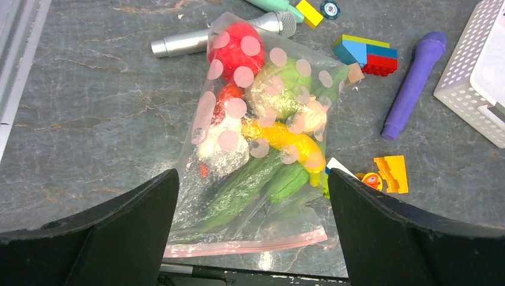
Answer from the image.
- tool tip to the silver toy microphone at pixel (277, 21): 13.2 in
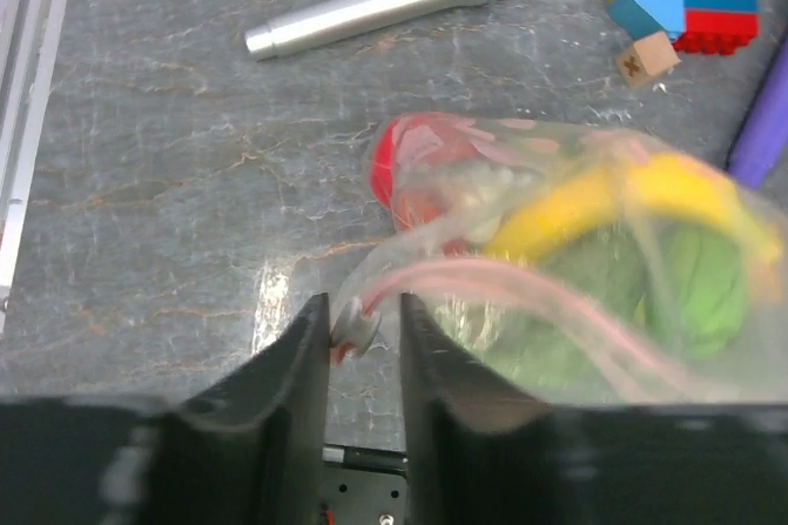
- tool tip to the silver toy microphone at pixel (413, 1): 13.1 in
